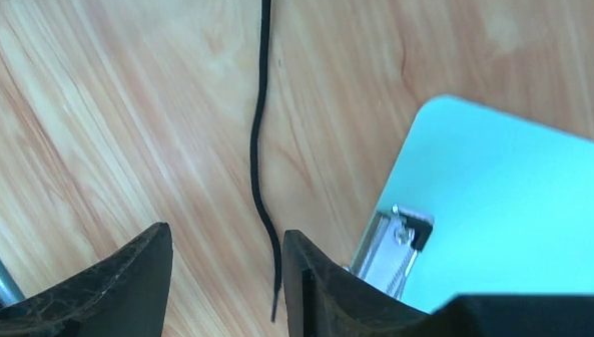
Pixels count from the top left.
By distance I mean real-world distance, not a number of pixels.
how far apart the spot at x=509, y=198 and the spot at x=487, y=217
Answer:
Approximately 0.5 inches
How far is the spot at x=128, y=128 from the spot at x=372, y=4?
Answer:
Approximately 5.2 inches
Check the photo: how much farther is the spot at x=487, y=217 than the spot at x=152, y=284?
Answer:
Approximately 4.8 inches
